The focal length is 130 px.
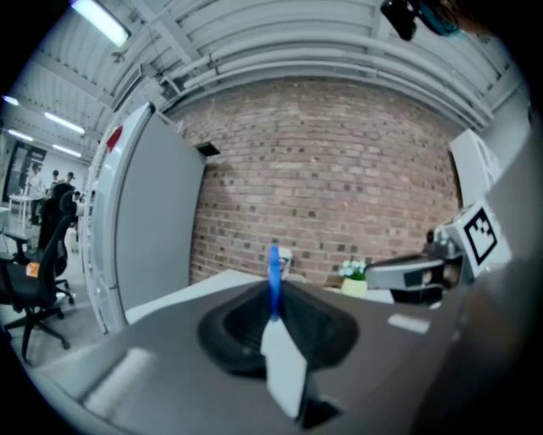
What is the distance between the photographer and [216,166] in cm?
88.6

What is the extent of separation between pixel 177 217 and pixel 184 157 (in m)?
0.369

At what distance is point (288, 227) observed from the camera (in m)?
0.726

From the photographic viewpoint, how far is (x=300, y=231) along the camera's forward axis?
0.708 metres

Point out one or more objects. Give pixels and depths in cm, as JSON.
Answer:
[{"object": "scissors", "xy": [273, 271], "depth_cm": 11.1}]

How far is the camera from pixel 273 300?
0.321ft

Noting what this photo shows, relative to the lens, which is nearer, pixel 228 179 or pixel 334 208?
pixel 334 208

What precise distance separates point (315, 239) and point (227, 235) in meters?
0.541

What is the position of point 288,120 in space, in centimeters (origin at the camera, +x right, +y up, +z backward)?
(11.5, 72.0, -80.3)

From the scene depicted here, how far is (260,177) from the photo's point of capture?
79.7cm

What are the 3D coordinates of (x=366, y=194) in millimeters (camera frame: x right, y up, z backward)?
(548, 140, -646)

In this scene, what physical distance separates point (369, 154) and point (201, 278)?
4.718 feet

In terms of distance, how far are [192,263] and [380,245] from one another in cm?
126.7

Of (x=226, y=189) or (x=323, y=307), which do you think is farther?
(x=226, y=189)

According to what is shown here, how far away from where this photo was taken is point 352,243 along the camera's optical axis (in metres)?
0.638

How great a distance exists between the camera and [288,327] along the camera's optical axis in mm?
84

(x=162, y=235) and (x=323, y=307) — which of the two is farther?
(x=162, y=235)

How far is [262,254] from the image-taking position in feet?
2.429
